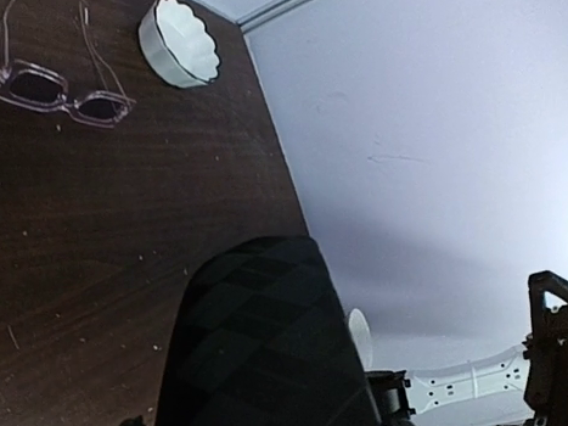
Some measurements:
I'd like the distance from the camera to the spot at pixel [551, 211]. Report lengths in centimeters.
66.8 cm
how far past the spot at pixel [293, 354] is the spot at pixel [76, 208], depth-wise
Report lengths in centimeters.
22.9 cm
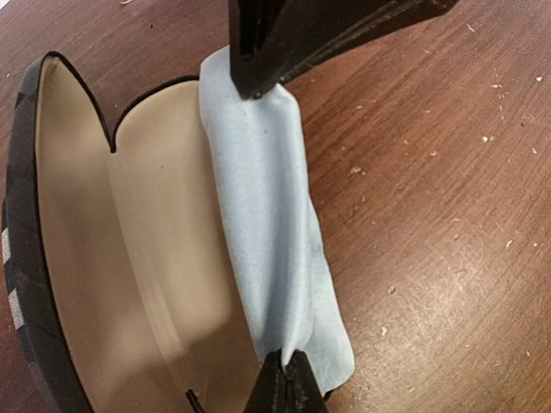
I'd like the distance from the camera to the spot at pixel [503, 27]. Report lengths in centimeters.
15.8 cm
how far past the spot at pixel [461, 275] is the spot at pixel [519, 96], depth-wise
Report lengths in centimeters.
2.1 cm
